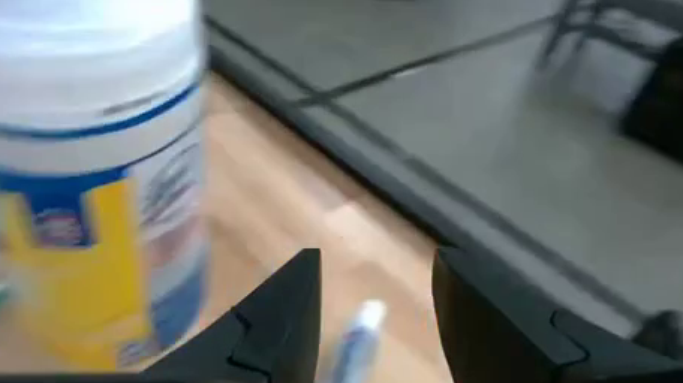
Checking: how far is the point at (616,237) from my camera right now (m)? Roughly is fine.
1.9m.

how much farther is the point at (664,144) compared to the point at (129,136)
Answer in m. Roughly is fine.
2.1m.

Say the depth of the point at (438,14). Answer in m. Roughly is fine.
3.4m.

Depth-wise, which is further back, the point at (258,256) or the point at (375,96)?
The point at (375,96).

